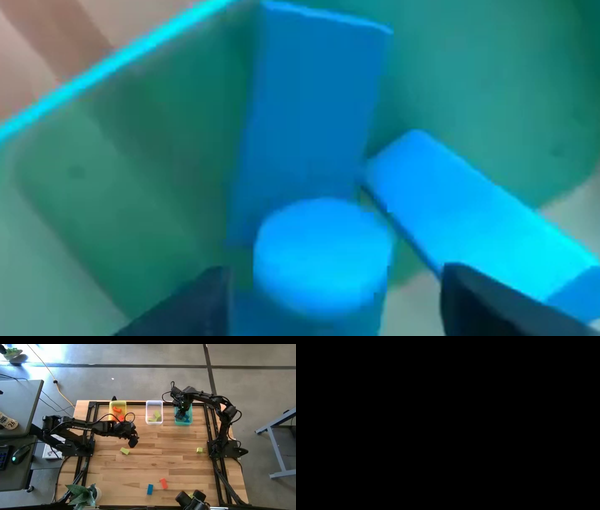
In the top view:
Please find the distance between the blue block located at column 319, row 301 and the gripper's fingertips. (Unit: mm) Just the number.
7
